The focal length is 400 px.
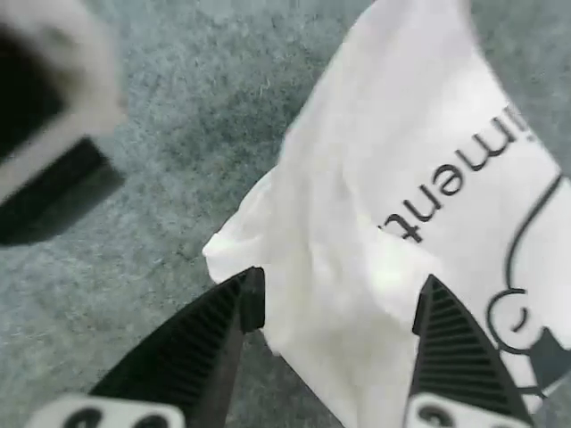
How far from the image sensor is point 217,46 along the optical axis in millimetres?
179

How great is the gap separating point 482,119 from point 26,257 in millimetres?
199

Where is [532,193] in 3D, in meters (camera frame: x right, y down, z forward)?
(0.101, -0.009, 0.171)

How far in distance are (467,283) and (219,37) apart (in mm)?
149

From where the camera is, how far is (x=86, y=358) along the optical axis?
0.18m

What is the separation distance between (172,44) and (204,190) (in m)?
0.07

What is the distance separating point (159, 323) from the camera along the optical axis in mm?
178

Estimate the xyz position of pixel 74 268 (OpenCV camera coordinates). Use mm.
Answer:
(-95, 24, 176)

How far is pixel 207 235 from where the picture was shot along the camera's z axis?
0.18m

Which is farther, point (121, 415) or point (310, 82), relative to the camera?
point (310, 82)

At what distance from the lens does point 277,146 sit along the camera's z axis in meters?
0.18

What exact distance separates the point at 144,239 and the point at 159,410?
4.53 inches

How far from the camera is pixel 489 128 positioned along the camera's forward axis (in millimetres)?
160

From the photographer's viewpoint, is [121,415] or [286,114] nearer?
[121,415]

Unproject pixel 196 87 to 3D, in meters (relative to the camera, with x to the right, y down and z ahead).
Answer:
(-0.043, -0.056, 0.179)

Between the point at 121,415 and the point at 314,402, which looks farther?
the point at 314,402

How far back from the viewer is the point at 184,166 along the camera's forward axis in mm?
179

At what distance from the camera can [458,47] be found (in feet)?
0.53

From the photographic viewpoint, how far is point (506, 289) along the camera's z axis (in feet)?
0.56

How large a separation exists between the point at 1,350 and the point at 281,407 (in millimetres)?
124

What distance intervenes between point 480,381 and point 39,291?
17.4 cm
